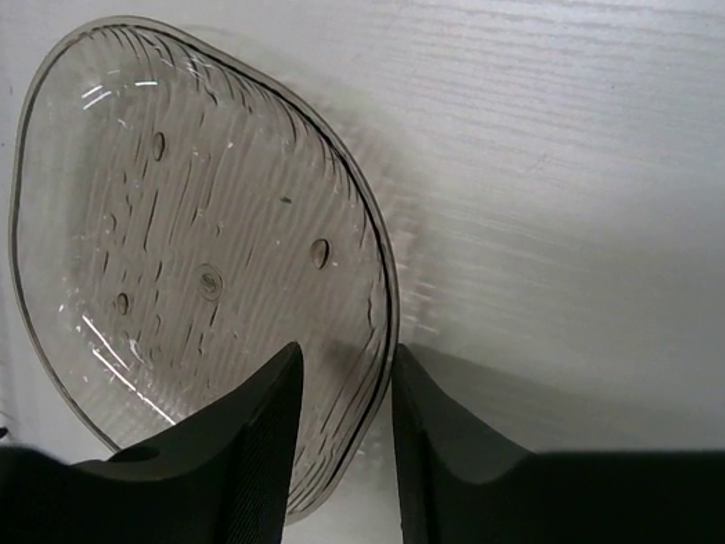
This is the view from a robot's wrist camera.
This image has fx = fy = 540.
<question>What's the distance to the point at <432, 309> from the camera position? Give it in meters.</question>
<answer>0.143</answer>
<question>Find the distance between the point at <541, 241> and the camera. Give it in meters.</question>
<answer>0.126</answer>
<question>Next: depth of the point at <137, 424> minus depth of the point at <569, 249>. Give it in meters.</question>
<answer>0.077</answer>
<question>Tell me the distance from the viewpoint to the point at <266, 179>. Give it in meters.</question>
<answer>0.152</answer>
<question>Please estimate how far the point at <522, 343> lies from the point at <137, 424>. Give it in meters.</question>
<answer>0.146</answer>
